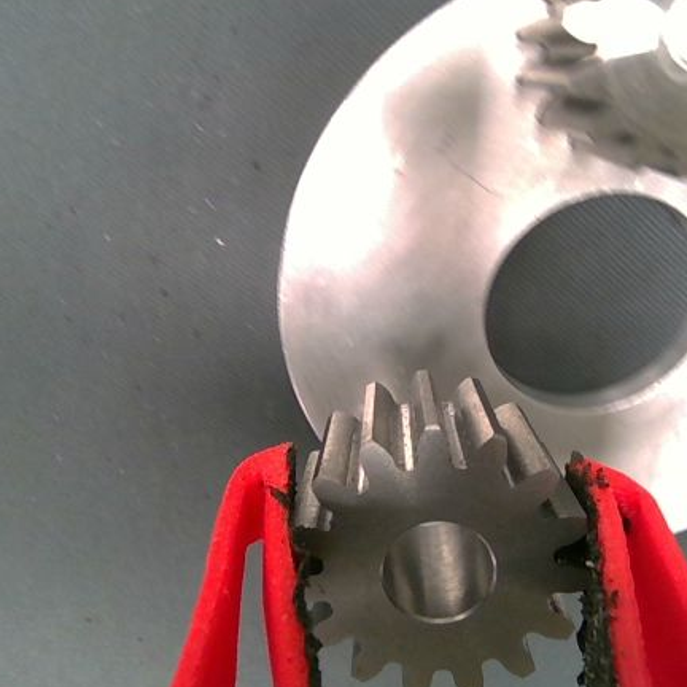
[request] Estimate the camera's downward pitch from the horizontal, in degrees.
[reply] 65
